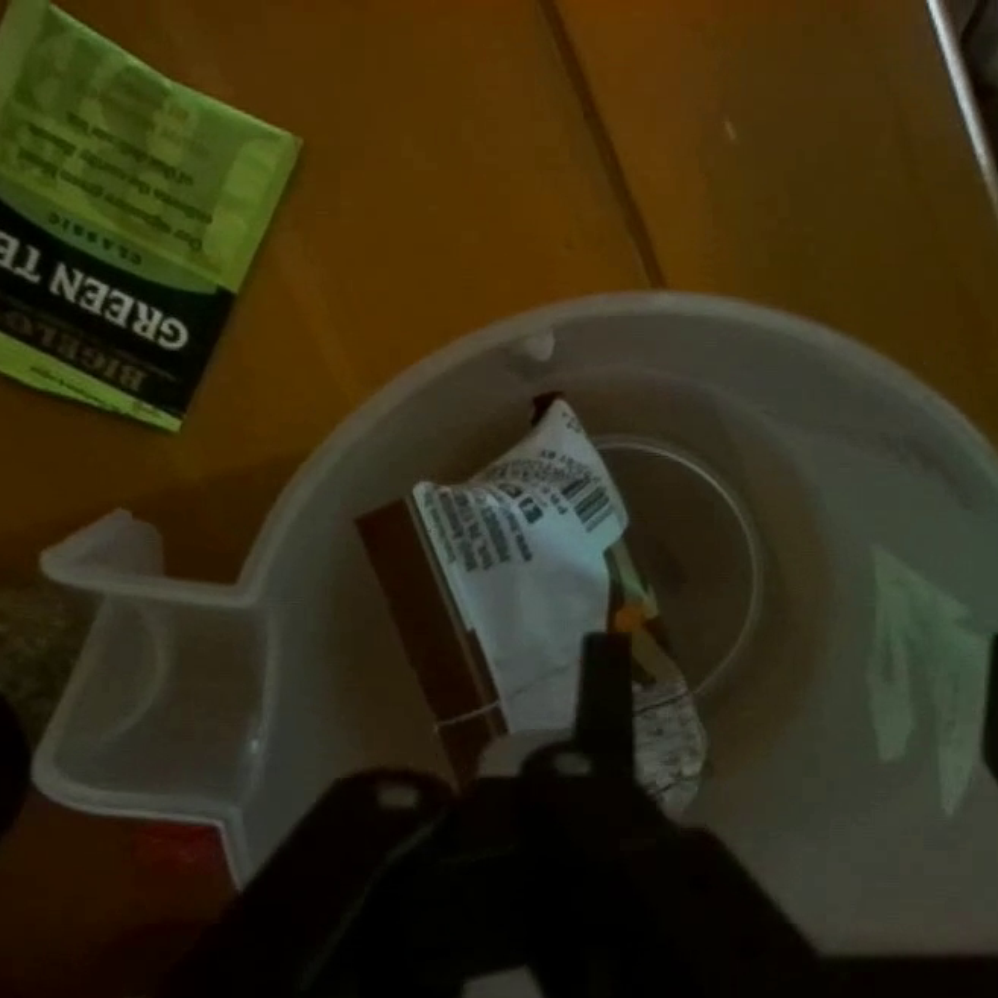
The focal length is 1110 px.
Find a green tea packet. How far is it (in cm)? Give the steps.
Pixel: (111, 184)
Edges: (21, 382), (156, 73)
Size in the image = sqrt((156 - 21)**2 + (382 - 73)**2) = 337 px
Physical size ~ 7.6 cm
Distance = focal length * physical size / size in the image = 1110 * 7.6 / 337 = 25.0 cm
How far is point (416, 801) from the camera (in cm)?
11.5
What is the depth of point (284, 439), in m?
0.26
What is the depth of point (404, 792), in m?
0.12
